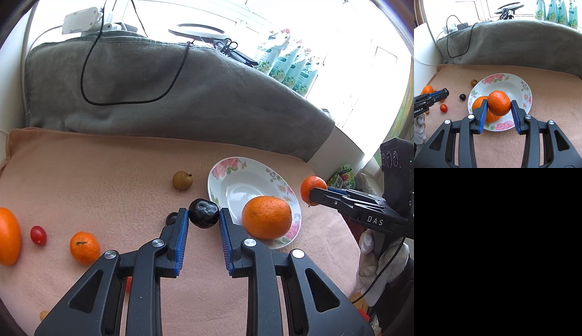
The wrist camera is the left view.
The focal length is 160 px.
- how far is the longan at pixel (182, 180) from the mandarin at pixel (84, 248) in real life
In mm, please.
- 159 millimeters
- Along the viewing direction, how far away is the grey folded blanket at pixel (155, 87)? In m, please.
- 0.222 meters
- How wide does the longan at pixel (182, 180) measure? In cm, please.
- 3.1 centimeters
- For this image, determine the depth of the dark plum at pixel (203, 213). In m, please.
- 0.113 meters
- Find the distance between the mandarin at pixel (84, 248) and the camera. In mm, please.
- 112 millimeters
